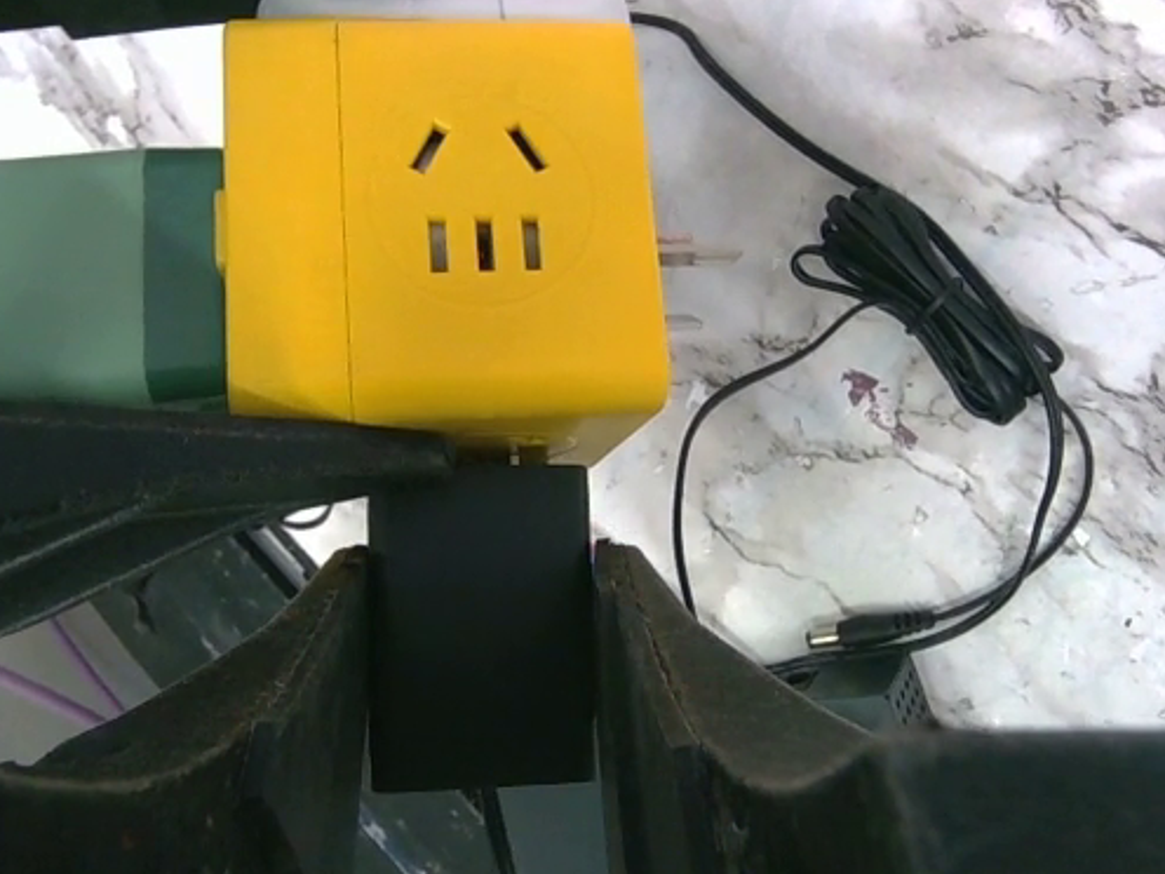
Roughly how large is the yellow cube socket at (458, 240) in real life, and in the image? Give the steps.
Actual span ≈ 5.7 cm
Opposite edges: (219, 240), (654, 240)
Span in the image = 654 - 219 = 435 px
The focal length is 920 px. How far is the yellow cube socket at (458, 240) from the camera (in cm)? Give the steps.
Depth = focal length · actual span / span in the image = 920 · 5.7 / 435 = 12.1 cm
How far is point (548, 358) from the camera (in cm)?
12.1
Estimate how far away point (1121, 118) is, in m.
0.194
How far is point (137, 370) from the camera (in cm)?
13.3
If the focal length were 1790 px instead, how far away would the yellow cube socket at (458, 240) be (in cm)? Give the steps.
Depth = focal length · actual span / span in the image = 1790 · 5.7 / 435 = 23.5 cm
